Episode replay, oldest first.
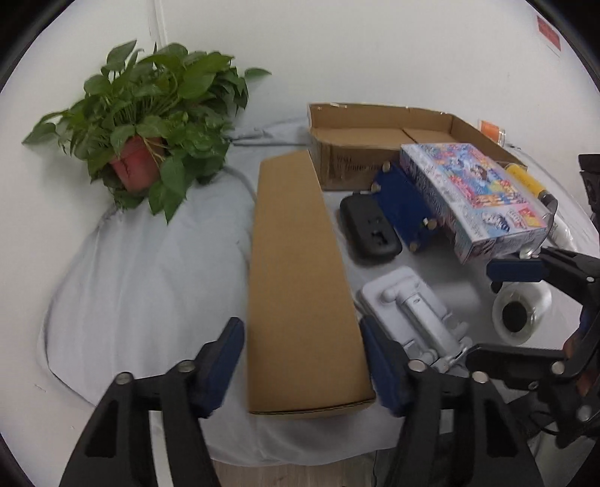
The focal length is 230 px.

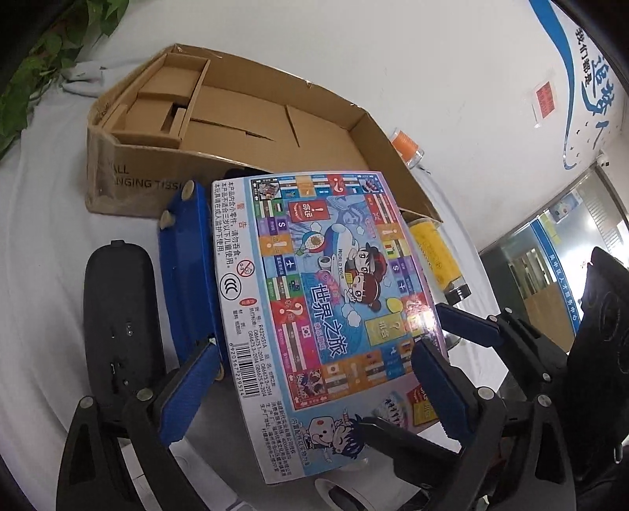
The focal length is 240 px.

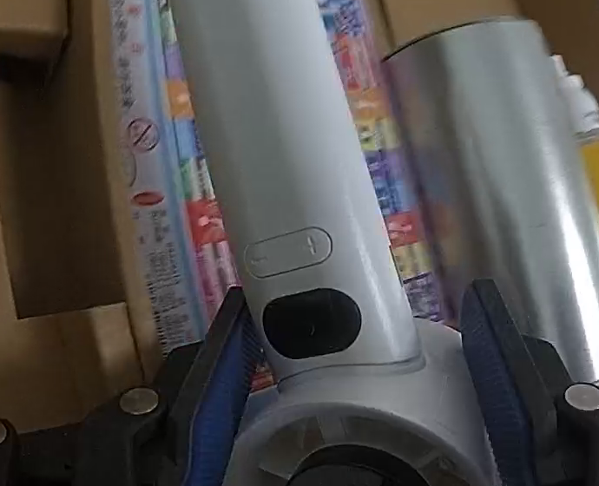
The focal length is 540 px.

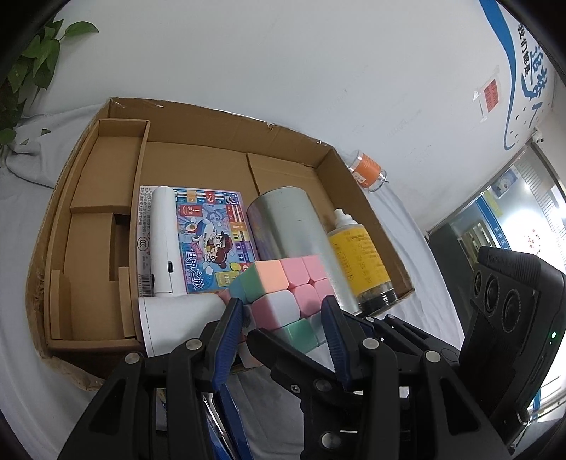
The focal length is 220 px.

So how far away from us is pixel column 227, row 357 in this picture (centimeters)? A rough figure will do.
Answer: 8cm
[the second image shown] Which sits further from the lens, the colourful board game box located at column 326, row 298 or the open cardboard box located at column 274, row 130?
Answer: The open cardboard box
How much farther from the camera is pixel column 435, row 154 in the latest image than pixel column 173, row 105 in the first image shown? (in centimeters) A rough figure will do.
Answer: 50cm
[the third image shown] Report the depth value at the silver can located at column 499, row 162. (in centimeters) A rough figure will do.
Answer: 19cm
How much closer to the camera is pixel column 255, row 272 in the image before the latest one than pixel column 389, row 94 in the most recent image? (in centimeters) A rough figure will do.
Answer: 35cm
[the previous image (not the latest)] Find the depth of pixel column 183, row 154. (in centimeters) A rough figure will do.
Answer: 18cm
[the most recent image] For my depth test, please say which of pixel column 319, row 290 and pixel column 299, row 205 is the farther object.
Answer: Pixel column 299, row 205
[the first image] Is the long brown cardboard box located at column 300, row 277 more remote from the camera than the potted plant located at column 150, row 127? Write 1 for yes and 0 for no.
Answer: 0
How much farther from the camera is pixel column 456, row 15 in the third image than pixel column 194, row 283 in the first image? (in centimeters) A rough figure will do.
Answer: 6cm
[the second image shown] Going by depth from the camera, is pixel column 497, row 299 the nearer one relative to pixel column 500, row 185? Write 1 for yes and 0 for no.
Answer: 0
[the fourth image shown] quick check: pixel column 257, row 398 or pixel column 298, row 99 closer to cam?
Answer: Pixel column 257, row 398
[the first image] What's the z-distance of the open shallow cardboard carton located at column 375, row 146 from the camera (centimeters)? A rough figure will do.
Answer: 28cm
